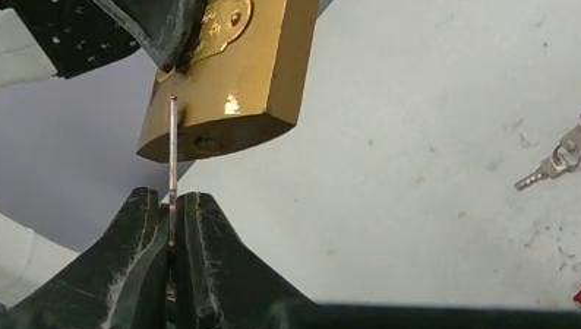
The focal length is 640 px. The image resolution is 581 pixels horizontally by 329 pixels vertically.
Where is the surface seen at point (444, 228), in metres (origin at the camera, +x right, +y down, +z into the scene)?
(0.123, 0.052, 0.553)

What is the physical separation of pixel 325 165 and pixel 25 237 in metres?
0.32

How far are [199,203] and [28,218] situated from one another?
76.2 centimetres

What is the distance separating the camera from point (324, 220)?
643mm

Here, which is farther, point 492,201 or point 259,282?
point 492,201

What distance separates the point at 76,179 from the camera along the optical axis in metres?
0.82

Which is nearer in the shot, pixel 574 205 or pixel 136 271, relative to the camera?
pixel 136 271

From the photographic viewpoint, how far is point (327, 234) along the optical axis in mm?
628

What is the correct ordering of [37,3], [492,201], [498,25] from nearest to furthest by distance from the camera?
[37,3], [492,201], [498,25]

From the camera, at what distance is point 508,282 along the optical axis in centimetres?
49.6

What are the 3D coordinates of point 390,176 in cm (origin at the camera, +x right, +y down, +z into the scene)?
(9.0, 1.0, 61.7)

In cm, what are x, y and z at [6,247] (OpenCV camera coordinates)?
(-22.5, 6.7, 48.1)

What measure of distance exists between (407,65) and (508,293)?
10.74 inches

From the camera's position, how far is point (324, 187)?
0.67m

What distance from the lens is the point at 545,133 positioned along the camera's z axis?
540 millimetres

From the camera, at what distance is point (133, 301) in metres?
0.08

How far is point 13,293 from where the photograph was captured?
1.629 ft

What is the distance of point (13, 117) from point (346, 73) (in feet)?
1.32

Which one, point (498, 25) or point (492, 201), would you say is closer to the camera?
point (492, 201)

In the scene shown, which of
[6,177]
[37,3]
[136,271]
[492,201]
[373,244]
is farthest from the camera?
[6,177]

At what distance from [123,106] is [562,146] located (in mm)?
511

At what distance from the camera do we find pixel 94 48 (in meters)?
0.32
